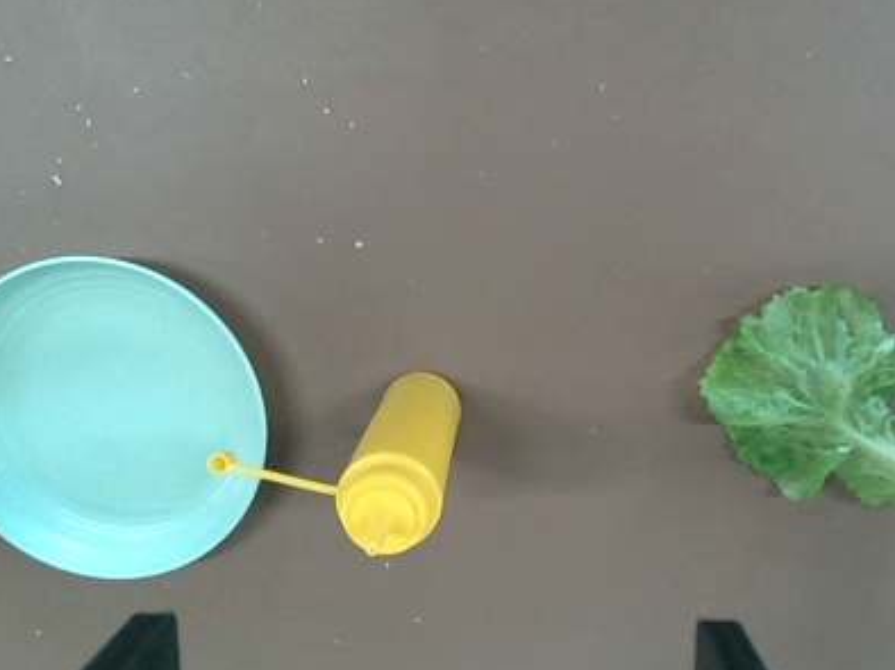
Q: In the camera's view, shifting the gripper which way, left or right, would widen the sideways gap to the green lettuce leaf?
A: left
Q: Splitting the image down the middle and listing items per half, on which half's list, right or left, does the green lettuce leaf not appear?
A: left
